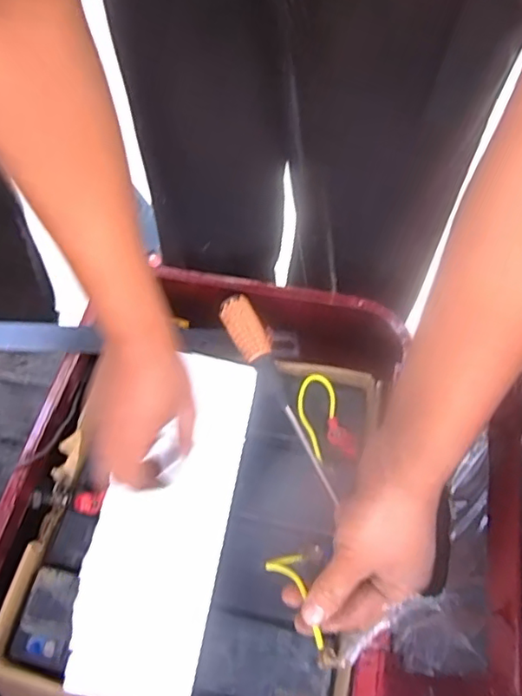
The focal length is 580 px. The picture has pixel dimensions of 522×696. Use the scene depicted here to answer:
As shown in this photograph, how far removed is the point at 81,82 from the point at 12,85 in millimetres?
38

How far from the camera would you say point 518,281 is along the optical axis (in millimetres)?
317

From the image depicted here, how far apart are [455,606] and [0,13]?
0.388 m

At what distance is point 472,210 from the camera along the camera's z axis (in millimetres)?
338

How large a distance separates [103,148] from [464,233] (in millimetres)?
212

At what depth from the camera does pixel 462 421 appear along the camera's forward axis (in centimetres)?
33.9

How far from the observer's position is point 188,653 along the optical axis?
0.433 m

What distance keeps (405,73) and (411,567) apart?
1.188 feet

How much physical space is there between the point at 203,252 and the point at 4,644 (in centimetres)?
42.0

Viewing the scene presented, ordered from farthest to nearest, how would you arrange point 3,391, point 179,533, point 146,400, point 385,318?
1. point 3,391
2. point 385,318
3. point 179,533
4. point 146,400

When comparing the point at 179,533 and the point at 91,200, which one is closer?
the point at 91,200

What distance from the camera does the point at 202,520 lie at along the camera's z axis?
19.24 inches

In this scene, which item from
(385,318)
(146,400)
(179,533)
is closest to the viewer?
(146,400)

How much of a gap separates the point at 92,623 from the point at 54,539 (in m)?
0.099

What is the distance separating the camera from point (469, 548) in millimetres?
348

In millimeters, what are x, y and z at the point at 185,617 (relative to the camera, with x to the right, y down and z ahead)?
(-61, 215, 448)

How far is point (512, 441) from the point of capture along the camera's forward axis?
0.351 meters

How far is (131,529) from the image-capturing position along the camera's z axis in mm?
476

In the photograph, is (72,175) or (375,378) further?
(375,378)

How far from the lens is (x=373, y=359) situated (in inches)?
23.02

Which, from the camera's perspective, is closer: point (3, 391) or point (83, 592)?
point (83, 592)

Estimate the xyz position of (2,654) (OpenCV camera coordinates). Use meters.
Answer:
(-0.206, 0.244, 0.437)

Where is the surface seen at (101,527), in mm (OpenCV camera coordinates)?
(-134, 151, 472)
